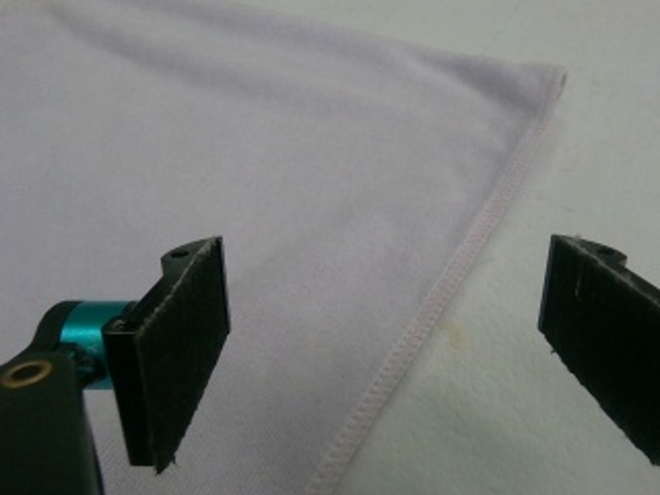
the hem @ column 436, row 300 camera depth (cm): 15.2
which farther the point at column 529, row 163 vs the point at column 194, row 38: point at column 194, row 38
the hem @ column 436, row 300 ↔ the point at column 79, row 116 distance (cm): 21.0
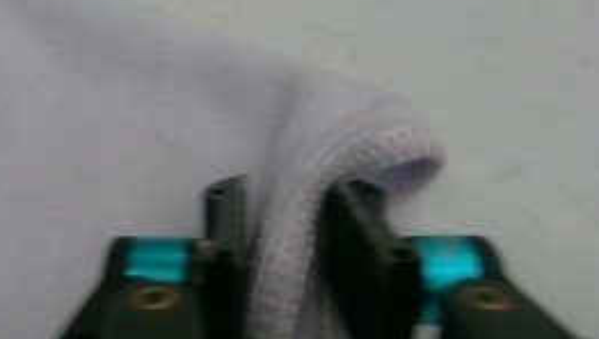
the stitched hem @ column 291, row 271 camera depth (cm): 8.5
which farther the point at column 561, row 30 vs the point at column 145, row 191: point at column 561, row 30
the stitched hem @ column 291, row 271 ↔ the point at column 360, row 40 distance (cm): 8.6
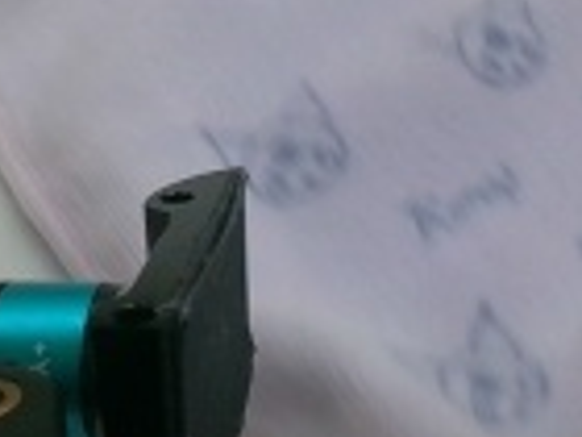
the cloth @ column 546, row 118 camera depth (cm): 19.8
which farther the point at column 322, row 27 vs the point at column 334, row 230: point at column 322, row 27
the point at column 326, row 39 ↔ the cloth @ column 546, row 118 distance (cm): 5.3
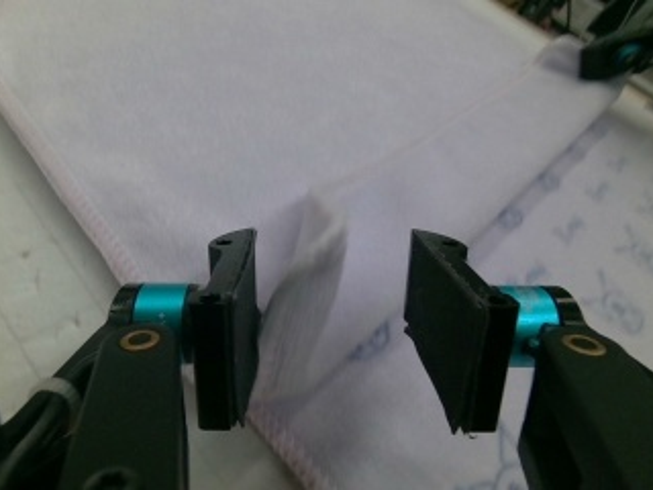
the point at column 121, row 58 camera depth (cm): 17.7
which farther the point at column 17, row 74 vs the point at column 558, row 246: point at column 558, row 246
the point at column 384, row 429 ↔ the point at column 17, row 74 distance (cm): 17.0
